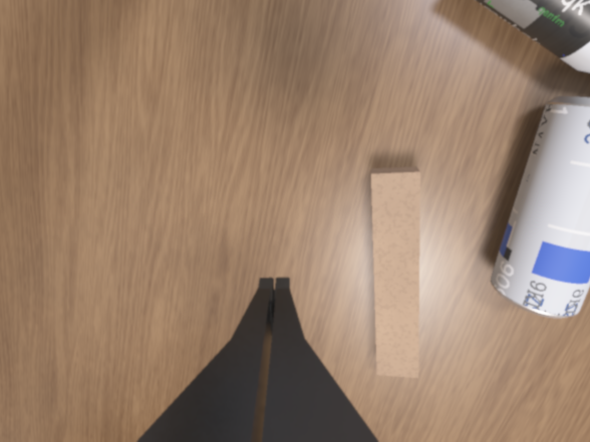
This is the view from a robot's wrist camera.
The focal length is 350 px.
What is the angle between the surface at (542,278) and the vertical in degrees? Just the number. 66
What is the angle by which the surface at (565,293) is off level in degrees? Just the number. 8
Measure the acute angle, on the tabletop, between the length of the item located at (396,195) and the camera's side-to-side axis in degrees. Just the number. 85
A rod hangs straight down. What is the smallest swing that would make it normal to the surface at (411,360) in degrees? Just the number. 0
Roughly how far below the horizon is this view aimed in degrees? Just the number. 67
